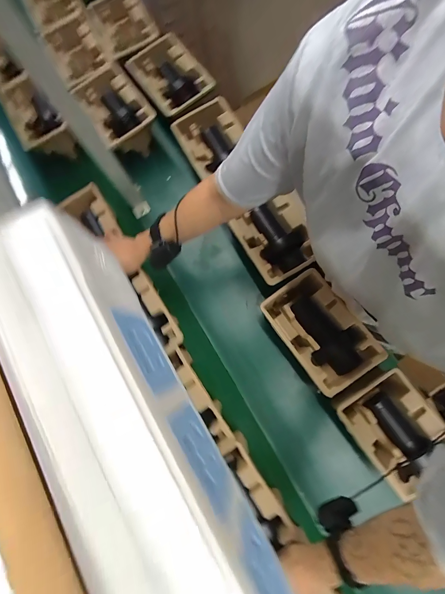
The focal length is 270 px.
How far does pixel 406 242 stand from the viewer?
0.22m

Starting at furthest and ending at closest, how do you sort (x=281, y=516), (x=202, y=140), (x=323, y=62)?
(x=202, y=140) → (x=281, y=516) → (x=323, y=62)

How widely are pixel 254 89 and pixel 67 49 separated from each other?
1.22 metres

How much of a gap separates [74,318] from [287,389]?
36.05 inches

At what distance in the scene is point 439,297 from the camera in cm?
21.6

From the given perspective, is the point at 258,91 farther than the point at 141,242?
Yes

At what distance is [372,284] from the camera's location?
28.7 cm

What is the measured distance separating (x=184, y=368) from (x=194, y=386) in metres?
0.04

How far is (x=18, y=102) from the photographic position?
0.73 m

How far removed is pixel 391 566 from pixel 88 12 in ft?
4.19

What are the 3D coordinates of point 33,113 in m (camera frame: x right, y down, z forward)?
(-0.530, -0.514, 0.751)

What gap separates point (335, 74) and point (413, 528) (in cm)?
47.1

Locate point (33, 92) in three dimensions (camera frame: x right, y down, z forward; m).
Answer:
(-0.516, -0.559, 0.732)

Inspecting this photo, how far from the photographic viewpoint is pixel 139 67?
0.70 metres

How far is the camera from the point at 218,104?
26.47 inches

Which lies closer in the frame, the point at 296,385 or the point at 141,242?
the point at 141,242

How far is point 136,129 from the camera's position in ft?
2.17

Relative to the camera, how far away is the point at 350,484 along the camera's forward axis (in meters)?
0.70

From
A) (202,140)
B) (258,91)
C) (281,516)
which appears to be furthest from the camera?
(258,91)

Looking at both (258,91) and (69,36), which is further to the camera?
(258,91)

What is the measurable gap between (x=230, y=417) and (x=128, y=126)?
2.839ft

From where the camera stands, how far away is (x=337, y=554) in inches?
14.74

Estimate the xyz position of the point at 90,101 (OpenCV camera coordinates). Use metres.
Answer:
(-0.343, -0.510, 0.696)
